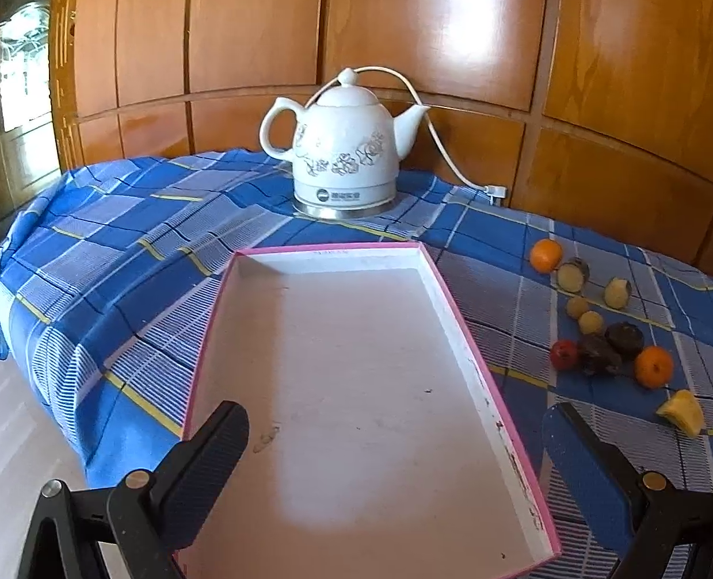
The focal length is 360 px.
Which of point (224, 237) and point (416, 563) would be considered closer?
point (416, 563)

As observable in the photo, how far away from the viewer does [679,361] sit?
25.4cm

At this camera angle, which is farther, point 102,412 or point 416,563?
point 102,412

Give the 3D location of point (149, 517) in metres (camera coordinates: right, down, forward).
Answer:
(-0.046, 0.048, 0.055)

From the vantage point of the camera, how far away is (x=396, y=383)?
0.793 ft

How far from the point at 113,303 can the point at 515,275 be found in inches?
16.35

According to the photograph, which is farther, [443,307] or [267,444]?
[443,307]

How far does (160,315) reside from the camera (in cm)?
30.2

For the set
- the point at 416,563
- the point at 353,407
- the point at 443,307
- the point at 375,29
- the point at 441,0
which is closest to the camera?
the point at 416,563

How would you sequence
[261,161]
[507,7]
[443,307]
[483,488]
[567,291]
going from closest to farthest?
[483,488]
[443,307]
[567,291]
[507,7]
[261,161]

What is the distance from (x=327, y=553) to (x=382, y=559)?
2.9 cm

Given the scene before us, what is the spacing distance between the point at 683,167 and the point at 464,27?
43.4 centimetres

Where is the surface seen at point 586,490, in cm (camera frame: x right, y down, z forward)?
(5.7, 5.1, 6.4)

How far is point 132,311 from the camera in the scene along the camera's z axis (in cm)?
28.2

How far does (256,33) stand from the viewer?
563mm

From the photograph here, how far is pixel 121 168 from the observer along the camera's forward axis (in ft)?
2.271

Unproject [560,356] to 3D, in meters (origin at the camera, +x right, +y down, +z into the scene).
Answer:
(0.163, 0.054, 0.247)

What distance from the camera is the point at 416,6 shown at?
0.435 metres

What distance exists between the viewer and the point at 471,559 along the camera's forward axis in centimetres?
13.9

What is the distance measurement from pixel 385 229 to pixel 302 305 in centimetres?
17.3

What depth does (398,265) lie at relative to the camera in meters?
0.358

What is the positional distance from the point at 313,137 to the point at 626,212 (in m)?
0.519

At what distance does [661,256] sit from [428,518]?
0.586 m
